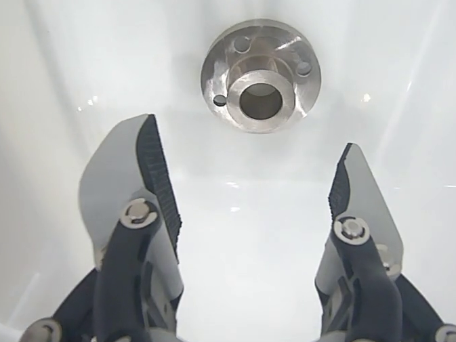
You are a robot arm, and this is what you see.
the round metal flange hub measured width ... 5.4 cm.
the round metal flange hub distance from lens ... 13.0 cm.
